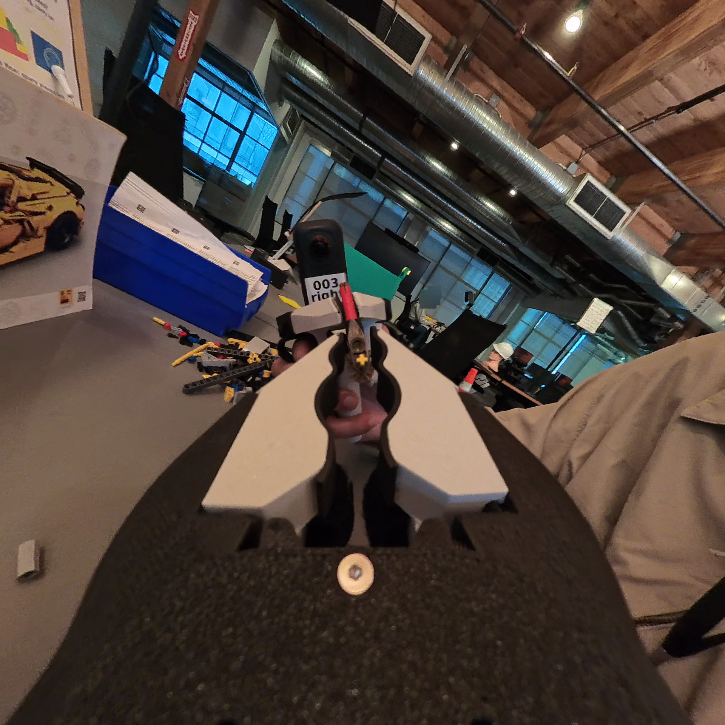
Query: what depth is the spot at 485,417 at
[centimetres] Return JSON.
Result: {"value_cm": 8.6}
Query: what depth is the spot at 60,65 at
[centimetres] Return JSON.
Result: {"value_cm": 28.5}
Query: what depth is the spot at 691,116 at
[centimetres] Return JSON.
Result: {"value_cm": 259.0}
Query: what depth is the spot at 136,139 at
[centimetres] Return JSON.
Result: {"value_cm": 108.3}
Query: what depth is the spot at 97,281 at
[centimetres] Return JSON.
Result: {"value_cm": 42.1}
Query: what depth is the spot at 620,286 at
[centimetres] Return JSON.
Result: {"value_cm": 464.6}
